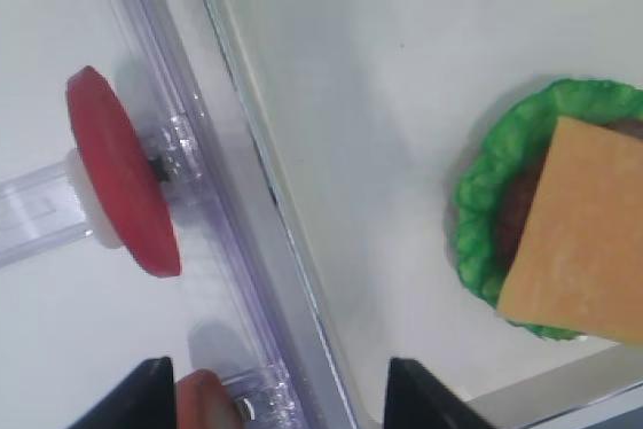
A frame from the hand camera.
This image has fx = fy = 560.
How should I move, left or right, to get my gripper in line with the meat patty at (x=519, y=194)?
Right
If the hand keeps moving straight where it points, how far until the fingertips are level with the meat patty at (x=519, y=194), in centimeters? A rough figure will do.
13 cm
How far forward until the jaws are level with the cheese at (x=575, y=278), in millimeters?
112 mm
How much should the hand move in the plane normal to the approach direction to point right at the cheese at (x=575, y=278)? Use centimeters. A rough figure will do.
Right by 12 cm, down by 3 cm
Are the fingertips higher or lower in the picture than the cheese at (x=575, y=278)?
Lower
